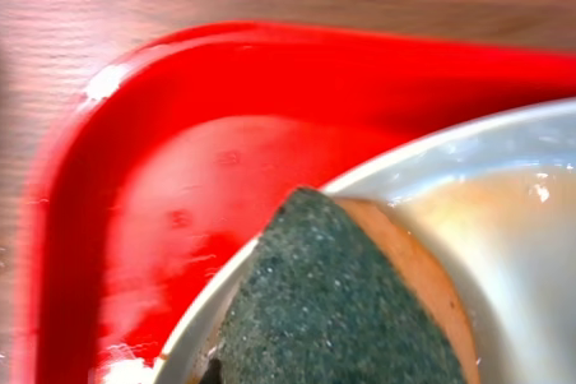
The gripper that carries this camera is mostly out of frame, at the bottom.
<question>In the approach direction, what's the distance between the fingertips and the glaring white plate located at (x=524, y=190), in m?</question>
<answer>0.014 metres</answer>
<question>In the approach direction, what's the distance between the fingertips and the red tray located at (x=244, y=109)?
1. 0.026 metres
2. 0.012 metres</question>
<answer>1.</answer>
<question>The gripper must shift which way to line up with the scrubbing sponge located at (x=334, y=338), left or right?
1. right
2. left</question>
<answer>1.</answer>
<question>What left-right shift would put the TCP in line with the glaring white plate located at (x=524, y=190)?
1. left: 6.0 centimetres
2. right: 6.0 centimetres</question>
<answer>2.</answer>
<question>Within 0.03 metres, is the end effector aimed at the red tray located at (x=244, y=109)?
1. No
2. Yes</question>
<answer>1.</answer>
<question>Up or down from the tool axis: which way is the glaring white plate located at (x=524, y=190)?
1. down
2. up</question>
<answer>2.</answer>
